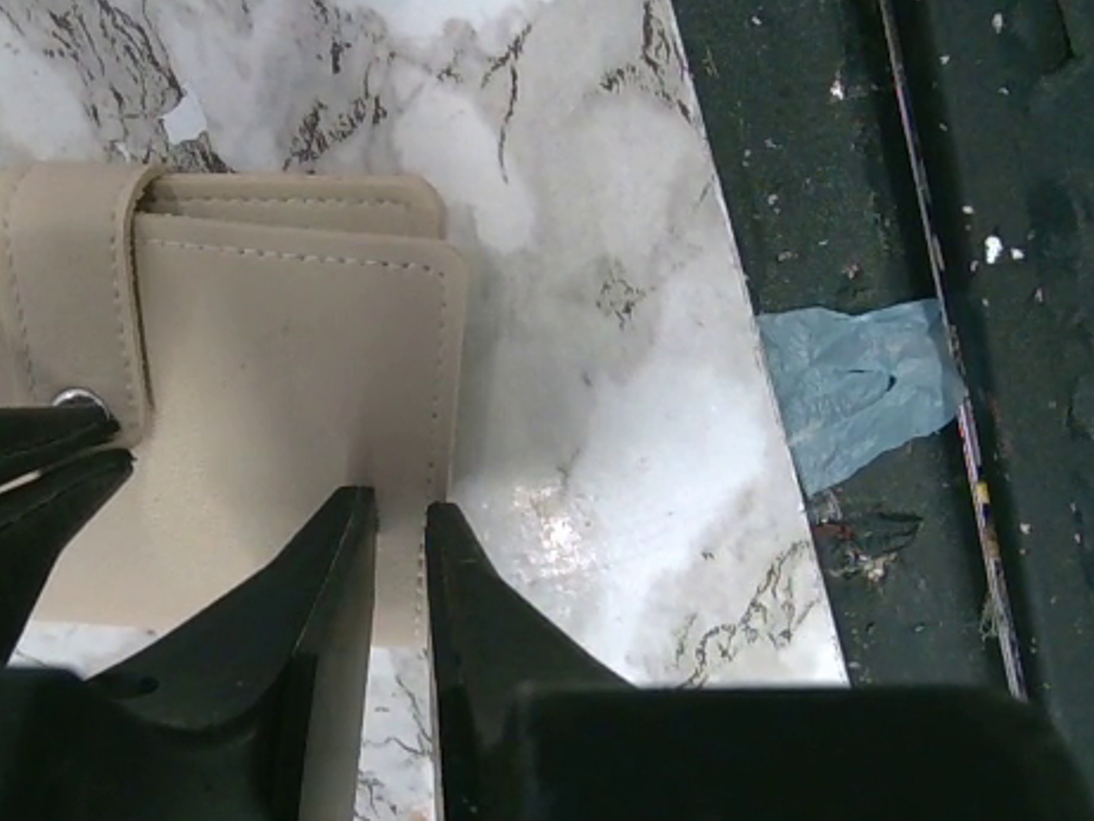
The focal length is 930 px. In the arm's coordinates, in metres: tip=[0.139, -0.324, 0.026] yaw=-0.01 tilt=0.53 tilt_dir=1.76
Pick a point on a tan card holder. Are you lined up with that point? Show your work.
Tan card holder: at (266, 326)
Spot straight below the gripper: (396, 519)
Gap right in the image ≈ -0.018 m
Gap up in the image ≈ 0.033 m
Image right, in the arm's axes = (cos(yaw), sin(yaw)) = (cos(-0.01), sin(-0.01)) = (1.000, -0.010)
Image up, in the arm's axes = (-sin(yaw), cos(yaw)) = (0.010, 1.000)
Move = gap right × image right + gap up × image up = -0.018 × (1.000, -0.010) + 0.033 × (0.010, 1.000) = (-0.018, 0.033) m
New position = tip + move = (0.139, -0.324) + (-0.018, 0.033) = (0.121, -0.291) m
Length of the move = √((-0.018)² + 0.033²) = 0.038 m
Lined up (within 0.02 m)? 0.038 ≥ 0.02, so no
